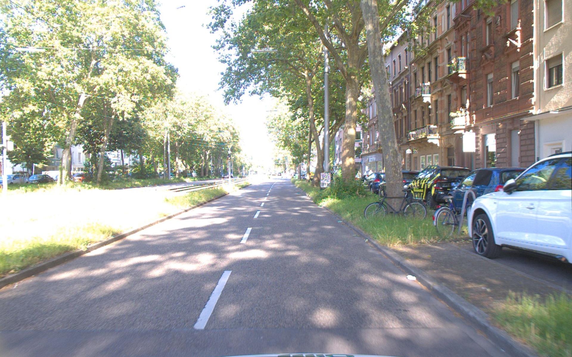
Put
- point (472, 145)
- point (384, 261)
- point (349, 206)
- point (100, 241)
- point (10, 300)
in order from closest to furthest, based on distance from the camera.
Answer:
point (10, 300) < point (384, 261) < point (100, 241) < point (349, 206) < point (472, 145)

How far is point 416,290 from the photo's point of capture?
6496 mm

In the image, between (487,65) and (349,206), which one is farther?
(487,65)

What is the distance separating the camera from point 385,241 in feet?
32.4

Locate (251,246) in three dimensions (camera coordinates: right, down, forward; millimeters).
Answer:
(-824, 1448, 10242)

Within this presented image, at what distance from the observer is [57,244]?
338 inches

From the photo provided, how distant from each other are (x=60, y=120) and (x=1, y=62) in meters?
20.4

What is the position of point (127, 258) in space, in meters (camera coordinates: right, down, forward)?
(-2.96, 1.44, 8.69)

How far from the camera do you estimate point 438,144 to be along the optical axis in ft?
133

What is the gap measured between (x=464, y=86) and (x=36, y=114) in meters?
35.8

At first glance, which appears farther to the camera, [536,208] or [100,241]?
[100,241]

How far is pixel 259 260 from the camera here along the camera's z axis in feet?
28.2

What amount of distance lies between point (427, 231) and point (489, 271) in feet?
10.3

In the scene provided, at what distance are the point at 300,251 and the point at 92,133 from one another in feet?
205

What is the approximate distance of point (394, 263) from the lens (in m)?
8.33

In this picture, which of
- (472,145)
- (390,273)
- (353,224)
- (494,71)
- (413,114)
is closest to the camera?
(390,273)

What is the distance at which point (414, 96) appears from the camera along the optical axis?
157 ft

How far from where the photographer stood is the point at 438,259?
318 inches

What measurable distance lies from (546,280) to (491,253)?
174cm

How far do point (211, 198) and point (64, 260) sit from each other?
18489 millimetres

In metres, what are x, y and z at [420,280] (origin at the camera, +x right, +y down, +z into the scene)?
(1.88, 1.45, 6.98)

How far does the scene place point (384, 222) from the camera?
39.5ft

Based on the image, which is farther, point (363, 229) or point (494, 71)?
point (494, 71)
